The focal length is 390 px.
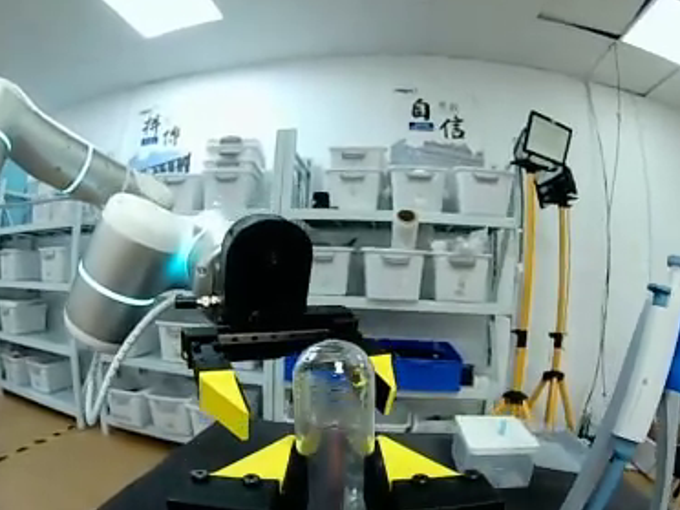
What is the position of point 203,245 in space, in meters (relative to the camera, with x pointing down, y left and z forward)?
(-0.012, 0.143, 0.391)

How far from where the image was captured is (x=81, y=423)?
196.0cm

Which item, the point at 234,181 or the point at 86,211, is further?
the point at 86,211

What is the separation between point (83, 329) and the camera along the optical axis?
13.53 inches

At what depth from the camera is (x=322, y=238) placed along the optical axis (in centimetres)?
229.4

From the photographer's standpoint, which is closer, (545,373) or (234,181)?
(545,373)

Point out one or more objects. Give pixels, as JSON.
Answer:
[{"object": "tube", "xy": [331, 423]}]

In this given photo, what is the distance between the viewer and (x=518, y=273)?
165.8 cm

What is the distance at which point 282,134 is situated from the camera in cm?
191.5

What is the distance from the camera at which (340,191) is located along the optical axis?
77.20 inches

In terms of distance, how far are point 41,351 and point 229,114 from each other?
2436 mm

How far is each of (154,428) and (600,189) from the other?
127.00 inches

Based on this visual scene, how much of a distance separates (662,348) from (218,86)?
2.972m

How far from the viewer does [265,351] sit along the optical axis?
0.920ft

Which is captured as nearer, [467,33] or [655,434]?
[655,434]

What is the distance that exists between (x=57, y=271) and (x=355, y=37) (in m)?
2.490

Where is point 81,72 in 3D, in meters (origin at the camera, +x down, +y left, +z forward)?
(-1.565, 2.069, 2.364)

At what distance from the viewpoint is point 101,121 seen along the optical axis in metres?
2.751
